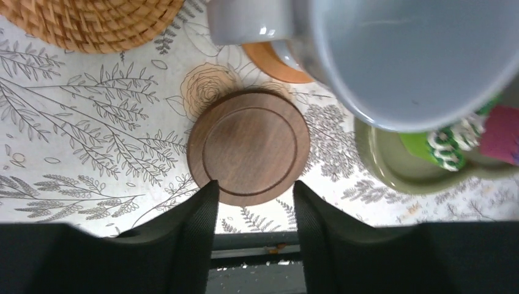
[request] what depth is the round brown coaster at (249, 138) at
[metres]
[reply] 0.185 metres
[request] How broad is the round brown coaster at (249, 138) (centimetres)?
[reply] 8.8 centimetres
